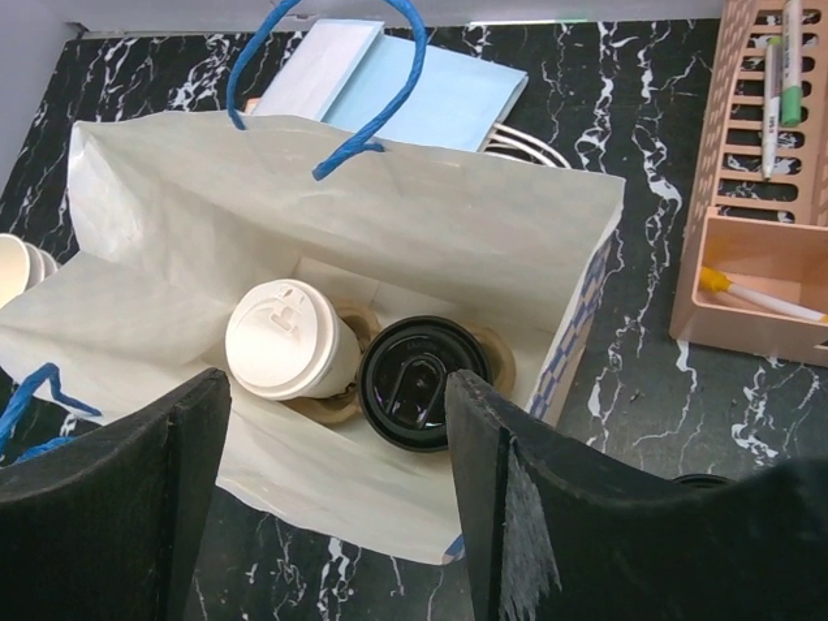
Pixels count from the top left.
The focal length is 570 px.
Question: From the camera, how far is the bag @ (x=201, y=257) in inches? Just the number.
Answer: 15.2

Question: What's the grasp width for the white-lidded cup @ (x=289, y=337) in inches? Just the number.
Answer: 3.9

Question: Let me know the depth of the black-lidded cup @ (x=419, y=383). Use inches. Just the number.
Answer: 14.2

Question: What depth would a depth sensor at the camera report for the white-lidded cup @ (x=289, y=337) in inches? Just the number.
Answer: 15.8

